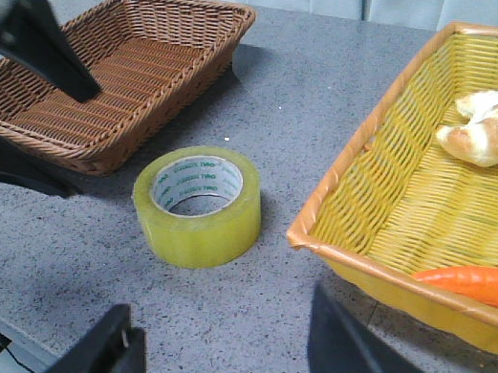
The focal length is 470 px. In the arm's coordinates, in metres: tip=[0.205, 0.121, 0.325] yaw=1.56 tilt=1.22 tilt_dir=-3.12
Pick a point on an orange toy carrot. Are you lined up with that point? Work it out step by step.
Orange toy carrot: pixel (496, 288)
Spot straight below the gripper: below the picture
Gap right in the picture ≈ 0.163 m
Gap up in the picture ≈ 0.130 m
Picture right, in the arm's axes = (cos(yaw), sin(yaw)) = (cos(1.56), sin(1.56)) = (0.011, 1.000)
Picture up, in the arm's axes = (-sin(yaw), cos(yaw)) = (-1.000, 0.011)
Move = gap right × picture right + gap up × picture up = 0.163 × (0.011, 1.000) + 0.130 × (-1.000, 0.011) = (-0.128, 0.164) m
Target = tip + move = (0.205, 0.121) + (-0.128, 0.164) = (0.077, 0.285) m
Length of the move = √((-0.128)² + 0.164²) = 0.208 m
Lined up (within 0.02 m)? 0.208 ≥ 0.02, so no
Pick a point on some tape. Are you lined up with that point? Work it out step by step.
Tape: pixel (209, 238)
Spot straight below the gripper: below the picture
Gap right in the picture ≈ -0.025 m
Gap up in the picture ≈ 0.203 m
Picture right, in the arm's axes = (cos(yaw), sin(yaw)) = (cos(1.56), sin(1.56)) = (0.011, 1.000)
Picture up, in the arm's axes = (-sin(yaw), cos(yaw)) = (-1.000, 0.011)
Move = gap right × picture right + gap up × picture up = -0.025 × (0.011, 1.000) + 0.203 × (-1.000, 0.011) = (-0.203, -0.023) m
Target = tip + move = (0.205, 0.121) + (-0.203, -0.023) = (0.002, 0.098) m
Length of the move = √((-0.203)² + (-0.023)²) = 0.204 m
Lined up (within 0.02 m)? 0.204 ≥ 0.02, so no
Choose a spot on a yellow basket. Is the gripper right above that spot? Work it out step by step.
Yellow basket: pixel (399, 208)
Spot straight below the gripper: below the picture
Gap right in the picture ≈ 0.138 m
Gap up in the picture ≈ 0.245 m
Picture right, in the arm's axes = (cos(yaw), sin(yaw)) = (cos(1.56), sin(1.56)) = (0.011, 1.000)
Picture up, in the arm's axes = (-sin(yaw), cos(yaw)) = (-1.000, 0.011)
Move = gap right × picture right + gap up × picture up = 0.138 × (0.011, 1.000) + 0.245 × (-1.000, 0.011) = (-0.243, 0.141) m
Target = tip + move = (0.205, 0.121) + (-0.243, 0.141) = (-0.038, 0.262) m
Length of the move = √((-0.243)² + 0.141²) = 0.281 m
Lined up (within 0.02 m)? 0.281 ≥ 0.02, so no
